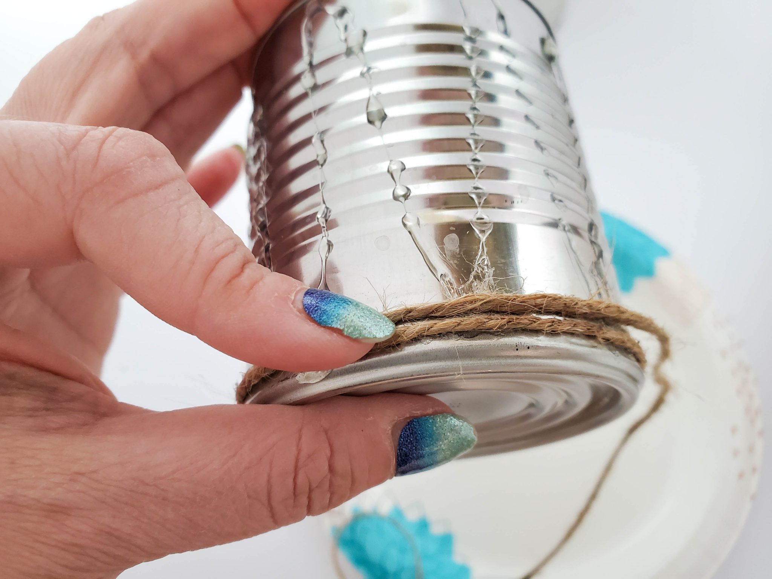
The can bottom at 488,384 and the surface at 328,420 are 3.4 cm apart.
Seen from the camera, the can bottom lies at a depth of 15.5 cm.
